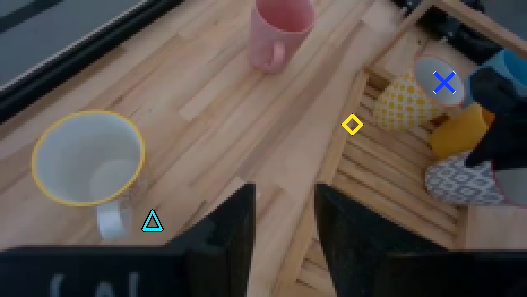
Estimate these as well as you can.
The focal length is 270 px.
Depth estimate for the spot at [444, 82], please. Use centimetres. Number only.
38.2
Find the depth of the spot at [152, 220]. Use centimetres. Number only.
31.8
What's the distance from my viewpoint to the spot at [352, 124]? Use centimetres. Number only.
43.7
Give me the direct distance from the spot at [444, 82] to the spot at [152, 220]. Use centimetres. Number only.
43.9
